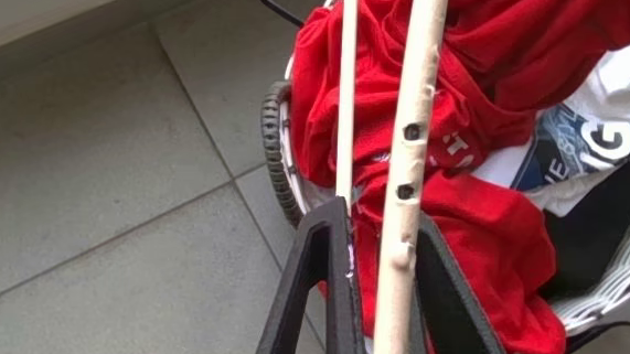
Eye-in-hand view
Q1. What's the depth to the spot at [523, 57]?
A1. 21.6in

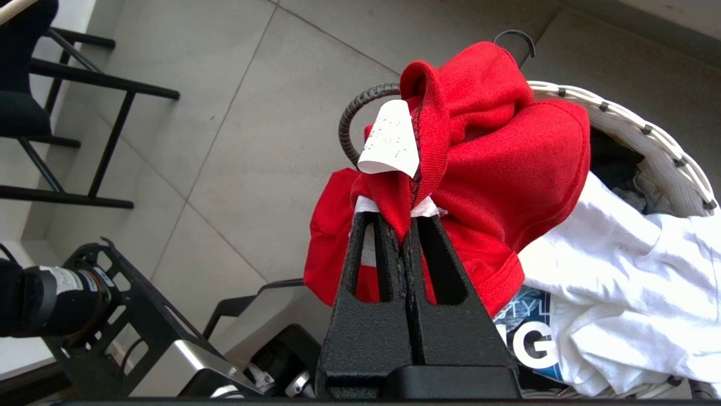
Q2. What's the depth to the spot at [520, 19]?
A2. 26.5in

